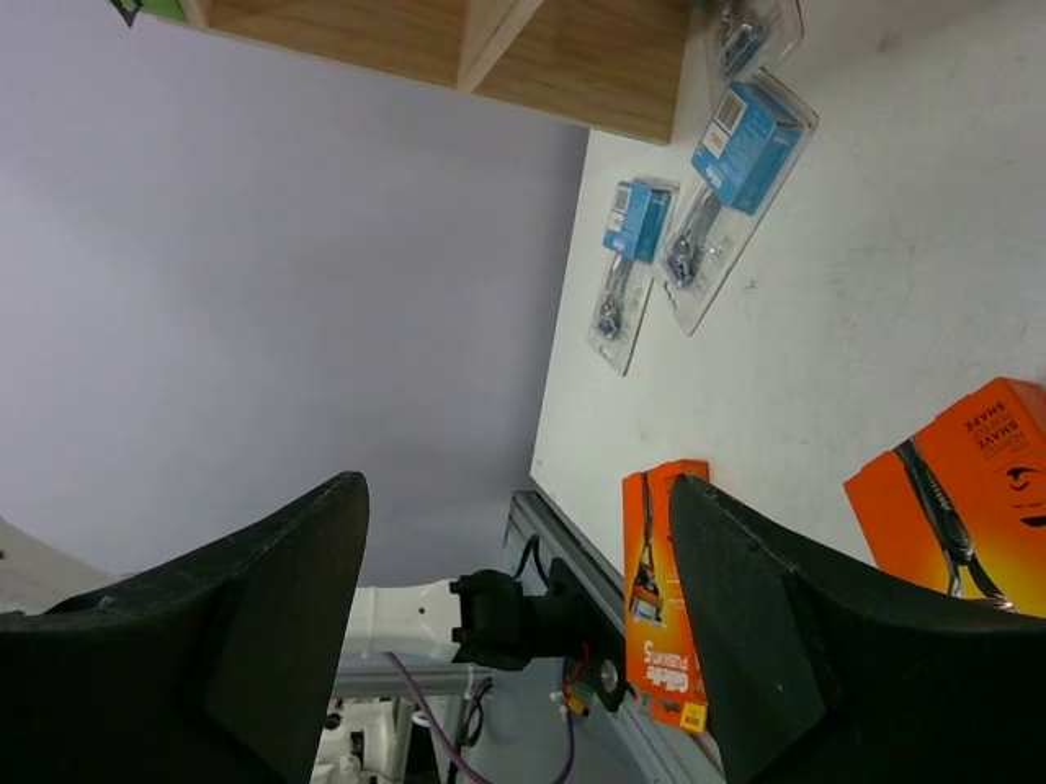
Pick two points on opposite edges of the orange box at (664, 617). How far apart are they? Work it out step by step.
Physical size ≈ 20.1 cm
Edges: (664, 722), (666, 464)
Apparent size = √((666 - 664)² + (722 - 464)²) = 258 px
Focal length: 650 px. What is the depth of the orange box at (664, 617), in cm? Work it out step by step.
Depth = focal length · physical size / apparent size = 650 · 20.1 / 258 = 50.6 cm
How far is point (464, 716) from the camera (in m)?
1.00
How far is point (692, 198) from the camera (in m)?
0.56
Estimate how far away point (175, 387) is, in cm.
78.8
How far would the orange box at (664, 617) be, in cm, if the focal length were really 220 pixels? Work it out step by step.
Depth = focal length · physical size / apparent size = 220 · 20.1 / 258 = 17.1 cm
